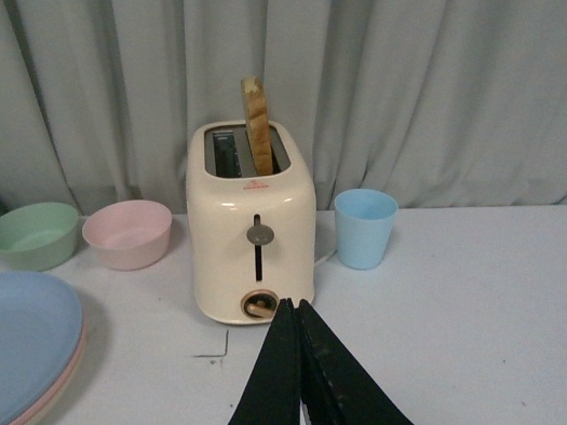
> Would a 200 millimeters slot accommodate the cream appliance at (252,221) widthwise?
Yes.
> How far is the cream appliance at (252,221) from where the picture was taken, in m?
Approx. 0.390 meters.
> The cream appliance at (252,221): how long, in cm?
Approx. 19.0 centimeters.
